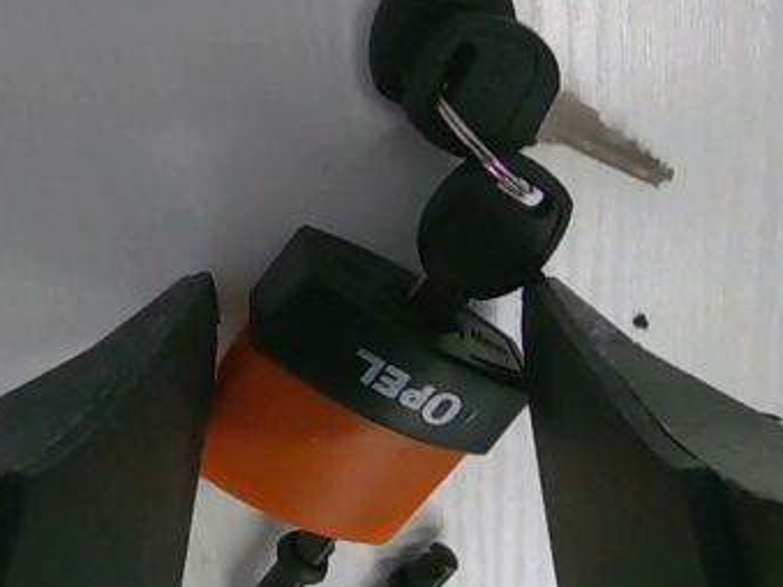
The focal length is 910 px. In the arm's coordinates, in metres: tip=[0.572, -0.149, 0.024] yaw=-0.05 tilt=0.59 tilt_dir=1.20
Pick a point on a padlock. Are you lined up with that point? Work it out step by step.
Padlock: at (356, 396)
Where the gripper would land: (368, 294)
Offset right in the image ≈ -0.007 m
Offset up in the image ≈ -0.003 m
Image right, in the arm's axes = (cos(yaw), sin(yaw)) = (cos(-0.05), sin(-0.05)) = (0.999, -0.050)
Image up, in the arm's axes = (-sin(yaw), cos(yaw)) = (0.050, 0.999)
Move = offset right × image right + offset up × image up = -0.007 × (0.999, -0.050) + (-0.003) × (0.050, 0.999) = (-0.007, -0.003) m
Goal = tip + move = (0.572, -0.149) + (-0.007, -0.003) = (0.565, -0.152) m
Distance to move = √((-0.007)² + (-0.003)²) = 0.008 m
Lined up (within 0.02 m)? 0.008 < 0.02, so yes
